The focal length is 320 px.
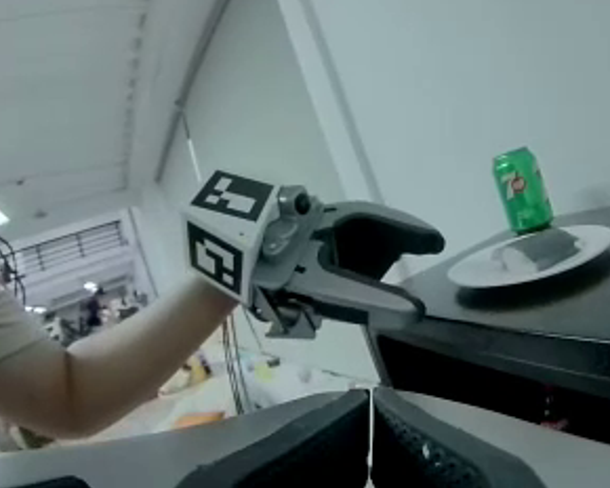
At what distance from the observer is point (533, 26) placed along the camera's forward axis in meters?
0.370

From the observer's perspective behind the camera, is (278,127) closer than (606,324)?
No

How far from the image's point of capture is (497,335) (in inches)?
6.73

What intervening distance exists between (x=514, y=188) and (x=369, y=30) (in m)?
0.539

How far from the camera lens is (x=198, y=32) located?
1.850m

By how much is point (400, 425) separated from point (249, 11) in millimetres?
1816

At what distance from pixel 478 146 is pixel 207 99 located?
1.987 metres

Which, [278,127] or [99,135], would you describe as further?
[99,135]

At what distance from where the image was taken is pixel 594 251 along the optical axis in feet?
0.580

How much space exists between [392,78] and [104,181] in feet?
14.304

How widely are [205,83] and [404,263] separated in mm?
1940

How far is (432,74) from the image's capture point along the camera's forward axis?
55.7cm

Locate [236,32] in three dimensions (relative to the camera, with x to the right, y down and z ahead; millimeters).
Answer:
(-405, -1127, 1539)

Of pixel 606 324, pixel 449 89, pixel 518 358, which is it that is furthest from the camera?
pixel 449 89

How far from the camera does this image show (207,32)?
5.900 feet

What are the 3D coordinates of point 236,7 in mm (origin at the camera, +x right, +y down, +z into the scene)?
(-414, -1257, 1487)

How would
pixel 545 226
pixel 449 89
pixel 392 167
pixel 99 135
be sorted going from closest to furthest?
pixel 545 226 → pixel 449 89 → pixel 392 167 → pixel 99 135

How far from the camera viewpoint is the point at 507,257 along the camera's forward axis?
0.235m

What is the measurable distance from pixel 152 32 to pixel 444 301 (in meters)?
2.440

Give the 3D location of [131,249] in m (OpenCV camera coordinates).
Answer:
(-2.597, 0.084, 4.608)

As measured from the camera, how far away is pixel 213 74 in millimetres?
1889

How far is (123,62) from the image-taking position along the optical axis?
2.205 metres

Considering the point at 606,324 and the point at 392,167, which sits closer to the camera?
the point at 606,324
